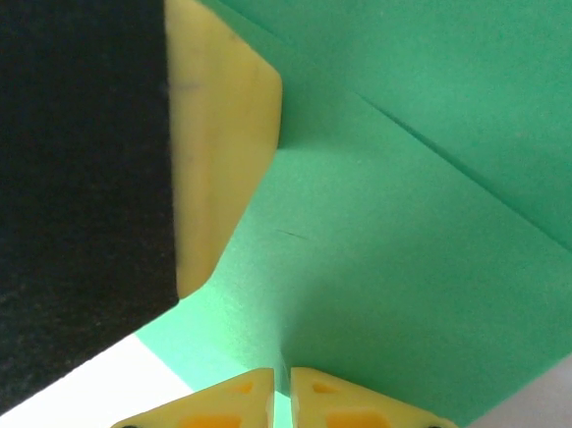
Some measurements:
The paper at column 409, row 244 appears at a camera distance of 3 inches.
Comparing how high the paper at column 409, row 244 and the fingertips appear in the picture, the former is higher.
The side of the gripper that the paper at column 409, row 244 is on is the right.
